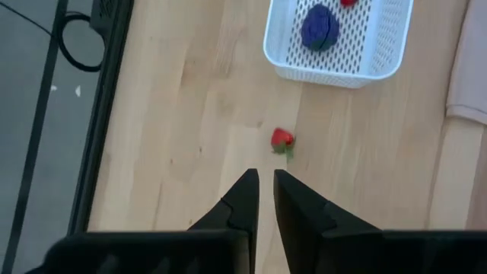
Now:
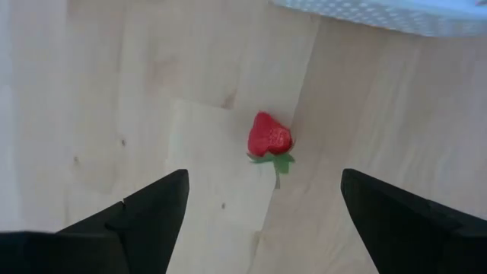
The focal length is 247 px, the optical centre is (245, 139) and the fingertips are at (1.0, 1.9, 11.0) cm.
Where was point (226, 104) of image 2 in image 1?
[257, 126]
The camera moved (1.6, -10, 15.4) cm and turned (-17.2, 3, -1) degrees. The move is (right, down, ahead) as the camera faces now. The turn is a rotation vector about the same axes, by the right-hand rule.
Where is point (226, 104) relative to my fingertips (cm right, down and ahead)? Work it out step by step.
Same point in image 1: (257, 126)
Lens distortion: small
With the camera's turn undone = (257, 126) rotated by (17.2, -3, 1) degrees = (245, 48)
Disparity in y = 48 - 104 = -56 px
Pixels from centre = 48 - 139 = -91 px
Depth = (focal length × move down - pixels from centre × move ahead) / disparity = (247 × (-10) - (-91) × 15.4) / (-56) = (-2470 - (-1401.4)) / (-56) = -1068.6 / (-56) = 19.1 cm
Right of the camera = (x - centre x) × depth / focal length = (226 - 245) × 19.1 / 247 = -1.5 cm
Down from the camera = (y - centre y) × depth / focal length = (104 - 139) × 19.1 / 247 = -2.7 cm
Offset = (right, down, depth) - fingertips = (-1.5, -2.7, 19.1) - (1.0, 1.9, 11.0) = (-2.5, -4.6, 8.1) cm
Between the fingers? no
